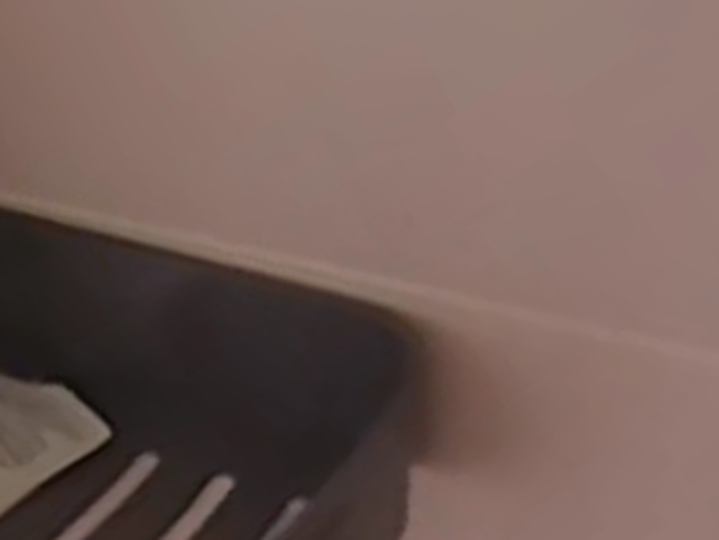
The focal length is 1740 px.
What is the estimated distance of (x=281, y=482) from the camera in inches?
18.02

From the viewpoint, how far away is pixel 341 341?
0.462 metres

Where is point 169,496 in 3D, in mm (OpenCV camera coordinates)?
(-50, 59, 455)

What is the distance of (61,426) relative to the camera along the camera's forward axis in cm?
45.5

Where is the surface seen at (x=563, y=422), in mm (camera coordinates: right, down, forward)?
(49, 37, 430)

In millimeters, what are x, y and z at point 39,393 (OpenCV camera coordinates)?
(-86, 33, 464)

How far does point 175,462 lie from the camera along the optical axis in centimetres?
45.8

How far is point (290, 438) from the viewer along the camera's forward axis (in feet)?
1.507

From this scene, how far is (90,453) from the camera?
455mm

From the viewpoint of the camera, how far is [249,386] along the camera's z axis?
462 millimetres

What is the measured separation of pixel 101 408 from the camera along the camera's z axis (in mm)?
461

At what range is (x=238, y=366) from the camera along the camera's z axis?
463 millimetres
